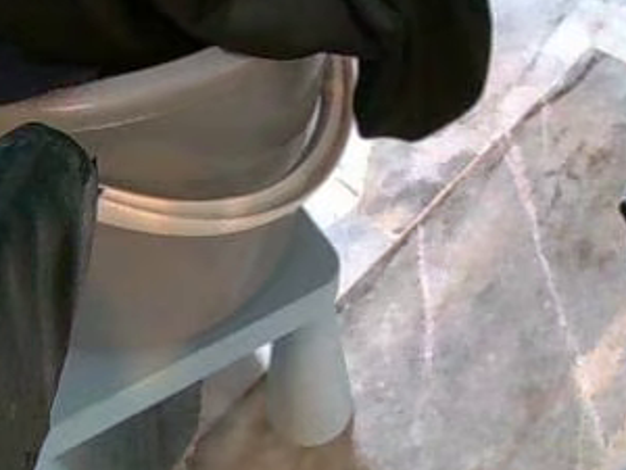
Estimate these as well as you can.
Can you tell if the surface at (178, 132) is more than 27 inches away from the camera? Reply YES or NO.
NO

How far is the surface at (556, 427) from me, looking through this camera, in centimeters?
81.3 centimeters from the camera.

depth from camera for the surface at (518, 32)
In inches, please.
That's 42.6 inches.

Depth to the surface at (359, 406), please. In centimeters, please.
81.2 centimeters or so.

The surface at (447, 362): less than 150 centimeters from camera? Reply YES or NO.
YES

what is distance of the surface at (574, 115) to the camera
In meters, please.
1.013 meters from the camera.

